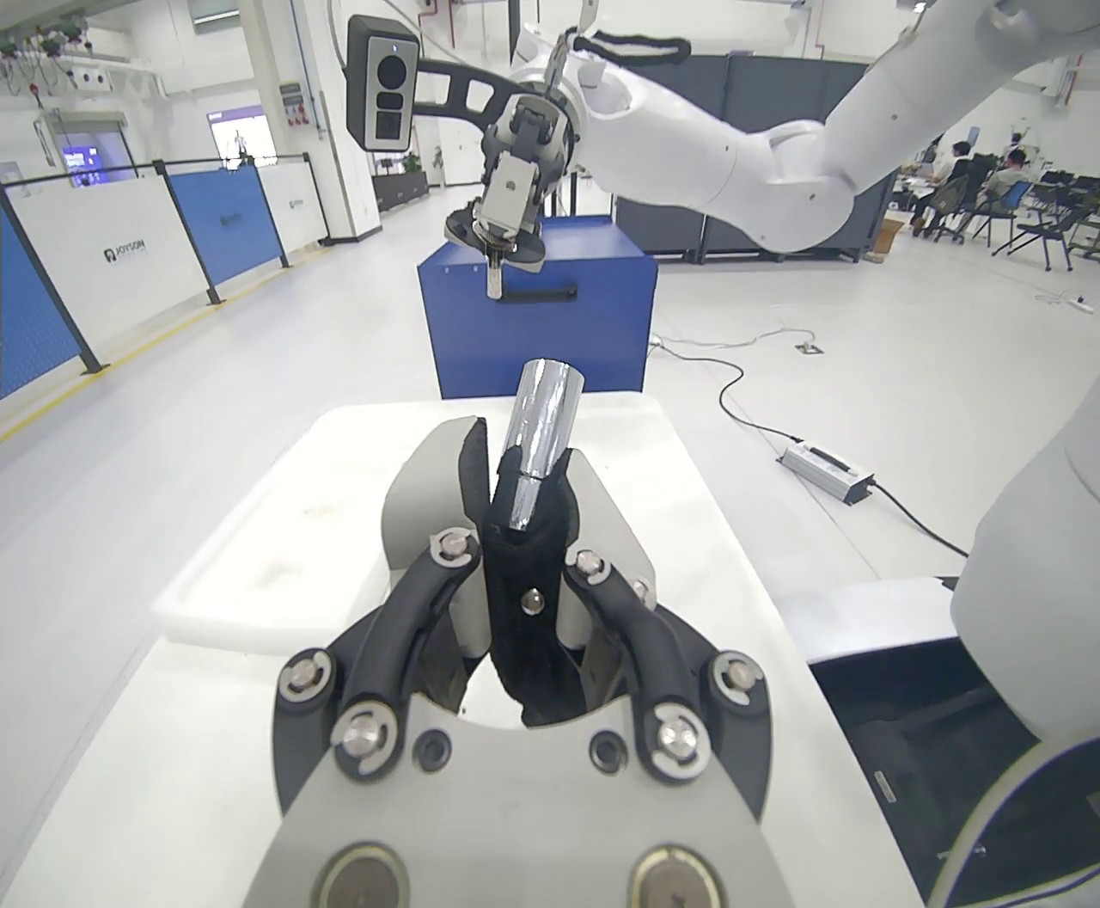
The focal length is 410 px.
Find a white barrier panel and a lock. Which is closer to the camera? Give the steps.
White barrier panel: at (129, 252), depth ≈ 284.8 cm
Lock: at (543, 415), depth ≈ 12.8 cm
Compare the depths: 12.8 < 284.8
Closer: lock
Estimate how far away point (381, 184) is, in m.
6.595
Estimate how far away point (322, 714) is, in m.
0.066
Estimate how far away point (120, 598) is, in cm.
114.4
